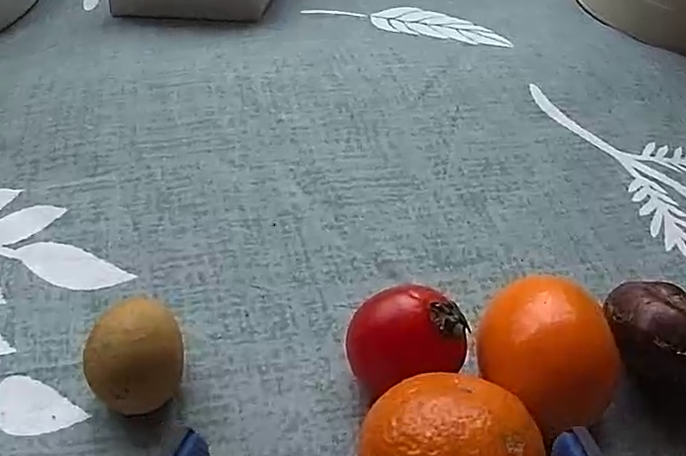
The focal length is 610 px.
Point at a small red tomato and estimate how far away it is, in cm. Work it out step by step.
Pixel: (407, 333)
Endpoints: (346, 355), (464, 316)
Span in the image = sqrt((464 - 346)**2 + (355 - 316)**2) = 124 px
Actual span ~ 3.0 cm
Depth = focal length * actual span / span in the image = 610 * 3.0 / 124 = 14.8 cm
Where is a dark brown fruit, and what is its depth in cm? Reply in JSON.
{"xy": [677, 342], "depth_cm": 14.2}
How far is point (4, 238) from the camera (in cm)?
17.9
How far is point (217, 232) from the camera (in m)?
0.190
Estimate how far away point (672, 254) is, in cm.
20.5
